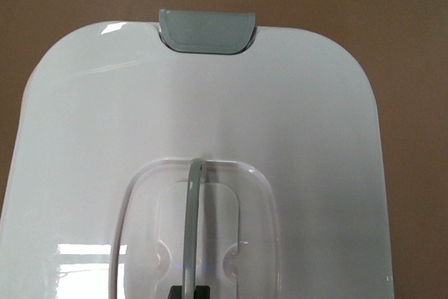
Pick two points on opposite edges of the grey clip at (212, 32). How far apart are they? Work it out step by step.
Real size ≈ 6.2 cm
Edge pixels: (161, 30), (252, 34)
Size in pixels = sqrt((252 - 161)^2 + (34 - 30)^2) = 91 px
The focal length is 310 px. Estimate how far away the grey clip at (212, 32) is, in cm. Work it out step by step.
Distance from the camera = focal length * real size / size in pixels = 310 * 6.2 / 91 = 21.1 cm
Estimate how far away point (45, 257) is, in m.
0.18
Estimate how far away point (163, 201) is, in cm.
18.9
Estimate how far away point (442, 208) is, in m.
0.34
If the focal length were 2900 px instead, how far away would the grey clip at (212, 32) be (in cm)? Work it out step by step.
Distance from the camera = focal length * real size / size in pixels = 2900 * 6.2 / 91 = 197.6 cm
